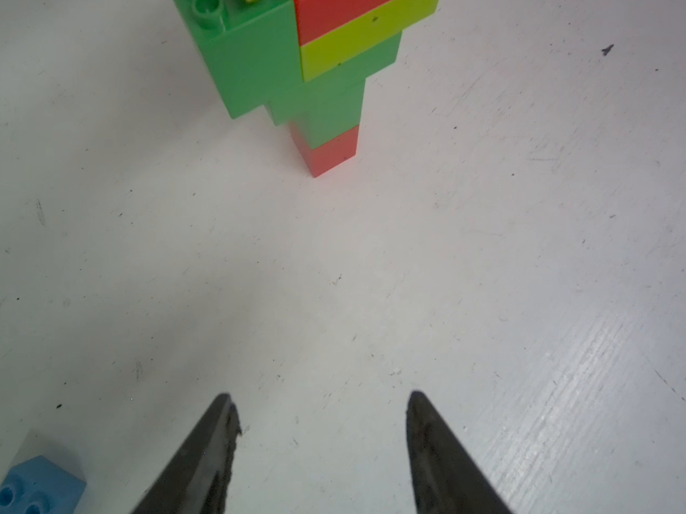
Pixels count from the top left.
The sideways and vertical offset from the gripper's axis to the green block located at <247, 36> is 2.1 cm left and 8.2 cm up.
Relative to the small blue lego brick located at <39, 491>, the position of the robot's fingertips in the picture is higher.
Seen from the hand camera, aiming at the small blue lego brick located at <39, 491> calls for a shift down.
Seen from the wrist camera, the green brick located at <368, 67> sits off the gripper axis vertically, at 6.8 cm up.
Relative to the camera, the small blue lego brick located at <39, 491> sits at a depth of 17.3 cm.
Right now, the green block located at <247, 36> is 9.8 cm from the gripper tips.
